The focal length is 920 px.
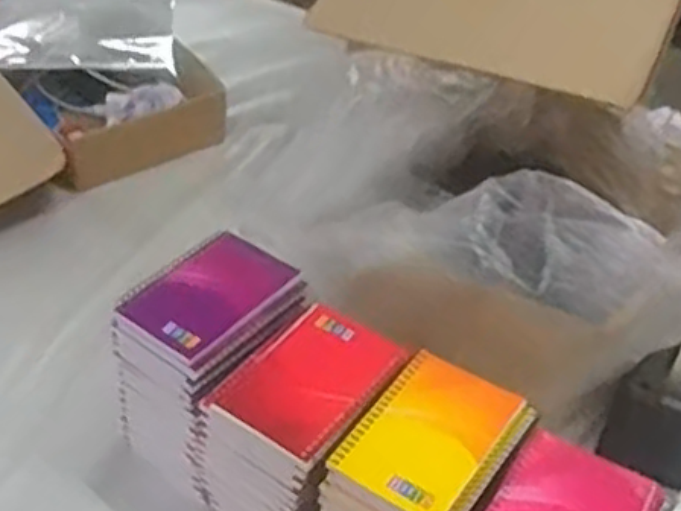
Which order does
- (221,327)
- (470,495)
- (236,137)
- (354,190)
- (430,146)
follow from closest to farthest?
(470,495), (221,327), (354,190), (430,146), (236,137)

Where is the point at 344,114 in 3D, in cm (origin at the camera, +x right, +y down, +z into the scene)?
(0.0, -11.8, 81.6)

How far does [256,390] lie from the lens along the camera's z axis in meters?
0.633

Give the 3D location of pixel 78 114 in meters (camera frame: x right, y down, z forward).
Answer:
(-0.346, -0.185, 1.201)

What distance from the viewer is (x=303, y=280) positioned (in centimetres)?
73.9

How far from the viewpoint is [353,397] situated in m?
0.650

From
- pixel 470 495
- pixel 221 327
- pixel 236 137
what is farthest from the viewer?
pixel 236 137

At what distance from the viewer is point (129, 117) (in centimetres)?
112.4

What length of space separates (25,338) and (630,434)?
1.877 ft

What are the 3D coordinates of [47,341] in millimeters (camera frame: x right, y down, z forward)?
(-293, 85, 888)

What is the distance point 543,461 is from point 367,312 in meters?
0.178

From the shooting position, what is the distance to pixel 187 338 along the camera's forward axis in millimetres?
670

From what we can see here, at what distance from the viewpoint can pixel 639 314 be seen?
0.735 meters

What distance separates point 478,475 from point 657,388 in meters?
0.264

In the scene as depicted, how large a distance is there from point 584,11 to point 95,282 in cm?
53.4

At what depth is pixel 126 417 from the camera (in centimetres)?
77.3

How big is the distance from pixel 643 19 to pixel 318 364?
44.8 cm

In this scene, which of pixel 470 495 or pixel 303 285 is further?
pixel 303 285

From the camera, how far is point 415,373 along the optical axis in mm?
676

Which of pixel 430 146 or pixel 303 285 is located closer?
pixel 303 285

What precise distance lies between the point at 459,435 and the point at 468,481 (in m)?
0.035

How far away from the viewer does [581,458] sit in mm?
632

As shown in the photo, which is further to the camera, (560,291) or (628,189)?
(628,189)
